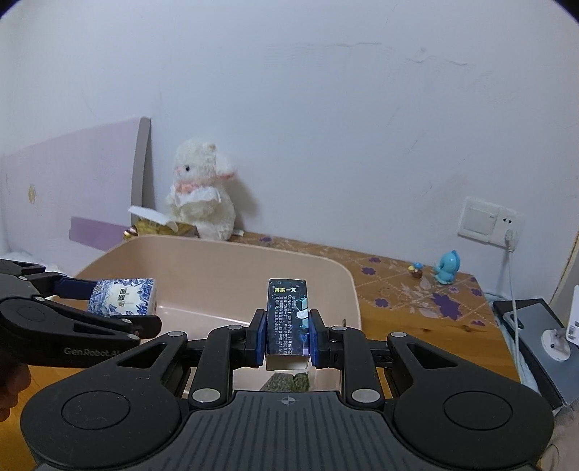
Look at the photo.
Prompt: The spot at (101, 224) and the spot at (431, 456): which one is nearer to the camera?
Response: The spot at (431, 456)

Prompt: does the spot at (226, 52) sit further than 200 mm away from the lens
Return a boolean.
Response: True

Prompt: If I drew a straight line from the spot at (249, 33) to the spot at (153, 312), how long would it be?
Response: 588 mm

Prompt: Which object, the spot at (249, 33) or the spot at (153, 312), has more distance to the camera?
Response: The spot at (249, 33)

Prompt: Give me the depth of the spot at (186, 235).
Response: 497 mm

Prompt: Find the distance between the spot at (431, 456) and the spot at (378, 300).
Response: 428 mm

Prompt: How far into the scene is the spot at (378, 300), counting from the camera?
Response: 441 mm

